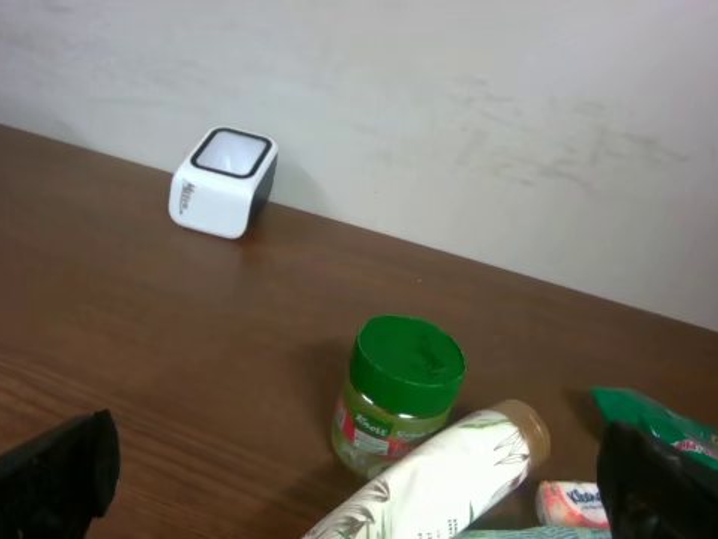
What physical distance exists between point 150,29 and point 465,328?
514mm

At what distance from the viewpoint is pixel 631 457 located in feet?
0.28

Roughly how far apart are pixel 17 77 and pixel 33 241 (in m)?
0.36

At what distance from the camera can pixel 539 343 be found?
488 mm

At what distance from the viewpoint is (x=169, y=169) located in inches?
26.07

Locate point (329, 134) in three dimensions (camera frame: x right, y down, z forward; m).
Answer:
(-0.036, -0.166, 0.593)

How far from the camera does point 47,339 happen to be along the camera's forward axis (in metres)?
0.34

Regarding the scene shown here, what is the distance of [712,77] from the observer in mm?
487

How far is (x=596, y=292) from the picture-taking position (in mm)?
613

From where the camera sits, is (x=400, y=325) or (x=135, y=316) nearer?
(x=400, y=325)

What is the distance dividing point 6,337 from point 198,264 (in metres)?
0.17

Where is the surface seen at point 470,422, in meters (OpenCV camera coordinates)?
(0.067, 0.092, 0.295)

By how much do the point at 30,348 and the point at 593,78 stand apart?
566mm

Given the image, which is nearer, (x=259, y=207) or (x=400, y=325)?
(x=400, y=325)

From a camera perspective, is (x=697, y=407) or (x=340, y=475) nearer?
(x=340, y=475)

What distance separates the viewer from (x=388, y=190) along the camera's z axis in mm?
609

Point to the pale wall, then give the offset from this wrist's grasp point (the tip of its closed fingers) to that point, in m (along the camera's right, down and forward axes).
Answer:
[500, 90], offset (0.157, -0.230, 0.436)

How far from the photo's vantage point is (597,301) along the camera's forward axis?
60.1 centimetres
